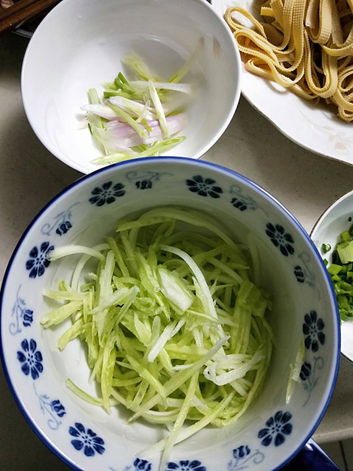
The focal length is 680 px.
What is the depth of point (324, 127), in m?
0.39
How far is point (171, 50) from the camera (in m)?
0.40
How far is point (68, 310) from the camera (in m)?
0.32
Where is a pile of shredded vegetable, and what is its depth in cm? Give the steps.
Location: (170, 321)
Edges: (119, 223), (223, 424)
Span in the image = √((223 - 119)² + (424 - 223)²) = 226 px
Physical span ≈ 11.0 cm
Depth = focal length · physical span / span in the image = 680 · 11.0 / 226 = 33.1 cm
